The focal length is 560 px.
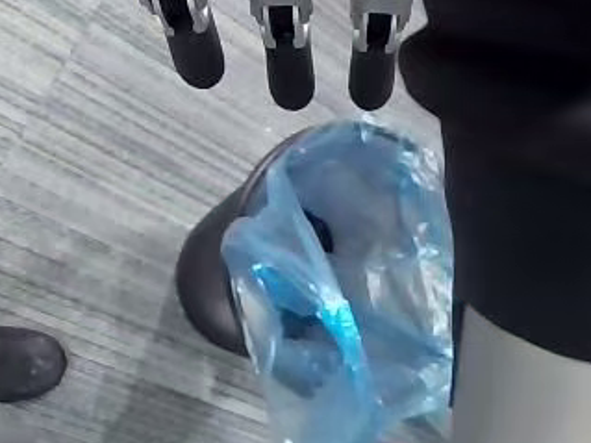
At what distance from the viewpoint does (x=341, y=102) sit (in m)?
0.74

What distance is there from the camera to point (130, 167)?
2.087 feet

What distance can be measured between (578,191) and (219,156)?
634 mm

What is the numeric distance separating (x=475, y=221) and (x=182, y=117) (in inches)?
24.60

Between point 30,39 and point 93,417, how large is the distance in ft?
1.24

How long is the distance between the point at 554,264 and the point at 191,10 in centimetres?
13.1

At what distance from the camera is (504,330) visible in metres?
0.07

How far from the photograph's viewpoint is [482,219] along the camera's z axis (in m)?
0.06

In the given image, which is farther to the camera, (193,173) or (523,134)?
(193,173)

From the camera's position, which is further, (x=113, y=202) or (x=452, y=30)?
(x=113, y=202)

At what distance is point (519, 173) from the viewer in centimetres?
5.6

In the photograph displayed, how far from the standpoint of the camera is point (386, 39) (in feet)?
0.46

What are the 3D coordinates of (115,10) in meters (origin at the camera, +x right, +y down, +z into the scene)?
(-0.189, -0.229, 0.640)

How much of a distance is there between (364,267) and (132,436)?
295 mm

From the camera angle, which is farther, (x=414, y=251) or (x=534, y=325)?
(x=414, y=251)

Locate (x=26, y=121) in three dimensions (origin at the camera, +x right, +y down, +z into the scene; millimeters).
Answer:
(-256, -100, 604)

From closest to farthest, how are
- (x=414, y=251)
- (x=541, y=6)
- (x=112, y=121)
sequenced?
(x=541, y=6), (x=414, y=251), (x=112, y=121)

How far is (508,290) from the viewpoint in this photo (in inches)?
2.59

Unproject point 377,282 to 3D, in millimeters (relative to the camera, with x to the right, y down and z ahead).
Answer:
(76, 56, 514)

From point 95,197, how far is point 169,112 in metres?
0.12

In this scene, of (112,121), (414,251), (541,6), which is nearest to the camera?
(541,6)

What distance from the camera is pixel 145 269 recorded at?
63.6cm

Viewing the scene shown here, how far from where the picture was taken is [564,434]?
0.07 metres
